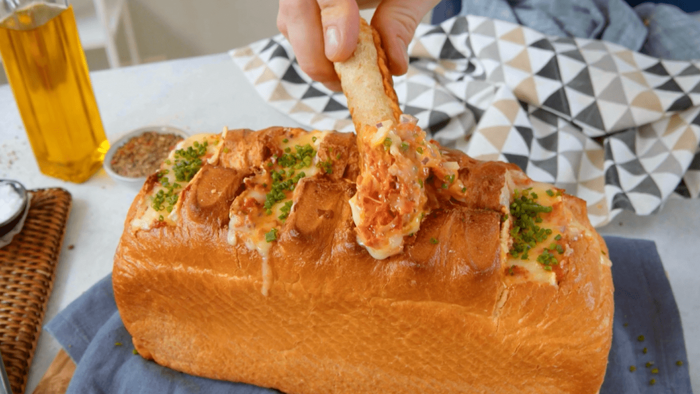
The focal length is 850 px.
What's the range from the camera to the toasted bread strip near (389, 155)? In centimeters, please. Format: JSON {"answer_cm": 38.0}
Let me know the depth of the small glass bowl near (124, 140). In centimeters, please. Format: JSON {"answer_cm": 59.5}
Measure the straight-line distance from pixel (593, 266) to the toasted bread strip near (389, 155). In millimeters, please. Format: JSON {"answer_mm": 109}
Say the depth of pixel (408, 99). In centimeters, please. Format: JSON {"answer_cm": 63.6}
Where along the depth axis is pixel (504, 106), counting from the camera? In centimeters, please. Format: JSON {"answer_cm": 59.2}
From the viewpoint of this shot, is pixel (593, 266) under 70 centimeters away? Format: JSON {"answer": true}
